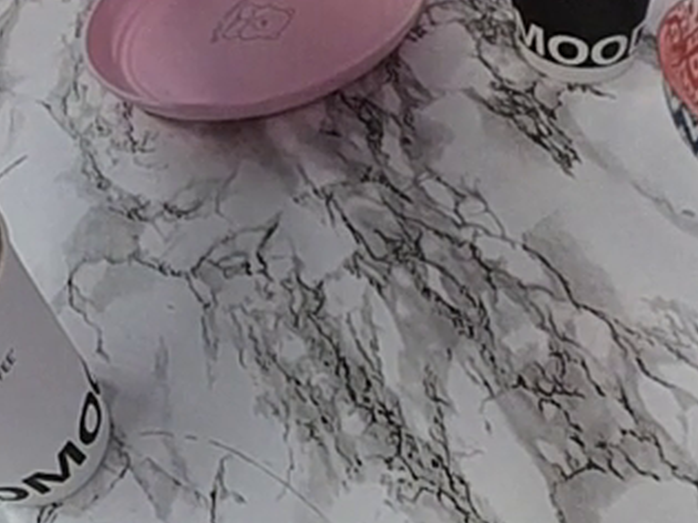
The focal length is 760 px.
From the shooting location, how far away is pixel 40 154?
0.396 m

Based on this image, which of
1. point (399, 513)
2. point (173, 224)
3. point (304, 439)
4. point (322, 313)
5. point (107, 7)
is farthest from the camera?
point (107, 7)

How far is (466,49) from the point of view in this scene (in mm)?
392

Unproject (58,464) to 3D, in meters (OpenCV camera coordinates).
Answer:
(-0.103, 0.072, 0.252)

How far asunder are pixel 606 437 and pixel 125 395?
187 millimetres

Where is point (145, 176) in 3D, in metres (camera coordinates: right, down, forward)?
(-0.101, -0.043, 0.370)

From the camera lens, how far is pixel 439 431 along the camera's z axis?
0.886 feet

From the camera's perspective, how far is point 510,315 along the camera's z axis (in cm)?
29.5

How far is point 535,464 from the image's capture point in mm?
258

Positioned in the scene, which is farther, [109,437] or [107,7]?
[107,7]

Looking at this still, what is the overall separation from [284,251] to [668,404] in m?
0.169

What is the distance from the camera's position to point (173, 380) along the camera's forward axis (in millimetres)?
298

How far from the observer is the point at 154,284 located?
0.328 m

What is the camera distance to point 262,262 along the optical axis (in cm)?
32.7

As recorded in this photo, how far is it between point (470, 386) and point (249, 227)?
4.90 inches

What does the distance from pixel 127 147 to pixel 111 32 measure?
0.299 feet

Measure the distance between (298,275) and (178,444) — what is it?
0.086 metres

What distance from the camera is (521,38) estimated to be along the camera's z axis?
36.9 centimetres

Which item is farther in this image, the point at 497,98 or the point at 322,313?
the point at 497,98

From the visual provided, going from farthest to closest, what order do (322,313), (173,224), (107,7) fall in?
(107,7) > (173,224) > (322,313)

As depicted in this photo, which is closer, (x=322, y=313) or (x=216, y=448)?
(x=216, y=448)

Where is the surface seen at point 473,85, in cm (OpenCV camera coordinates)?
(6.3, -8.8, 37.4)

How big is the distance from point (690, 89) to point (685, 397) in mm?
142
